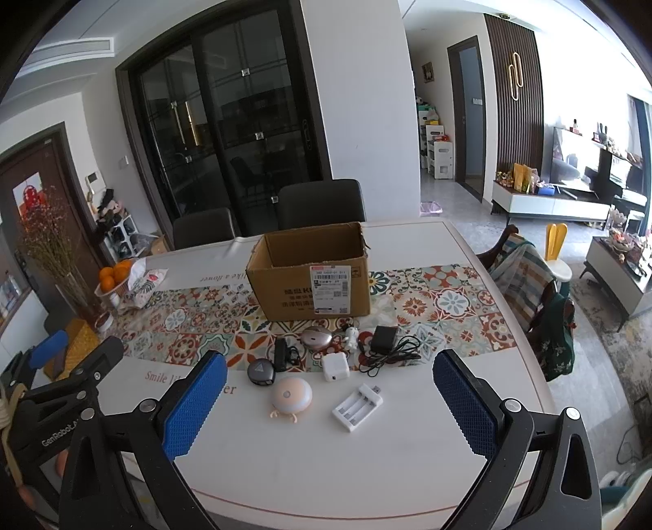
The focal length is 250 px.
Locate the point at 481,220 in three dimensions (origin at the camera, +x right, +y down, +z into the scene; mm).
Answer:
(1621, -649, 2291)

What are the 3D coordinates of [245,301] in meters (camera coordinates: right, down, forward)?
(-0.225, 0.056, 0.643)

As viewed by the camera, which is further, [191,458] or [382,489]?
[191,458]

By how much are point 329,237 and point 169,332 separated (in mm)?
507

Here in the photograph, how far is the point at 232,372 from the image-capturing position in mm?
470

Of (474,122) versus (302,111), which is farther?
(474,122)

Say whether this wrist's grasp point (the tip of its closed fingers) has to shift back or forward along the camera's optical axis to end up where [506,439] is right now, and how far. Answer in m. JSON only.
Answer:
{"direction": "back", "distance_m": 0.081}

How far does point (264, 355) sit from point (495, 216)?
9.353 feet

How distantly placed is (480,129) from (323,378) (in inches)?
155.99

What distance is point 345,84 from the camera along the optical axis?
1192mm

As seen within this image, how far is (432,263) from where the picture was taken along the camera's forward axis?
648mm

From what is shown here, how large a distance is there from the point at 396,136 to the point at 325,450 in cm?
166.0

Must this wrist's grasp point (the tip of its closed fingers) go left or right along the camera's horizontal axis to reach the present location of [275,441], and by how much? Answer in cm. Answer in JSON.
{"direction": "left", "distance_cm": 9.1}

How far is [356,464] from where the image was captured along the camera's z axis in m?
0.302

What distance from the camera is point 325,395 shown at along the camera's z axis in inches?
16.05

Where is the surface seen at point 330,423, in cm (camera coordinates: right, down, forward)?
(0.1, 23.2, 36.4)

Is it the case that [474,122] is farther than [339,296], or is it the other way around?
[474,122]

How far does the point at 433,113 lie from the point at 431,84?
0.562m

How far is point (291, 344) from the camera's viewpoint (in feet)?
1.671

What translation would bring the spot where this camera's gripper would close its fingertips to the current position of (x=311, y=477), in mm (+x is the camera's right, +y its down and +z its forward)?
(-29, 259, 164)

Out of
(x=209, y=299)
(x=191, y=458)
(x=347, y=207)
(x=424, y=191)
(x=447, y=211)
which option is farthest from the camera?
(x=424, y=191)

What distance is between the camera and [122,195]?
1.646 meters

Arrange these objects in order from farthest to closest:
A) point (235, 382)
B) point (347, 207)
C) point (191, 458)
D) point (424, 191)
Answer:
1. point (424, 191)
2. point (347, 207)
3. point (235, 382)
4. point (191, 458)

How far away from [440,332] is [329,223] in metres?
0.723

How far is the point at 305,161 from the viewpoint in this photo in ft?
5.370

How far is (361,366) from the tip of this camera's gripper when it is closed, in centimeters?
34.3

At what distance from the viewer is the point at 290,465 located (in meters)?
0.311
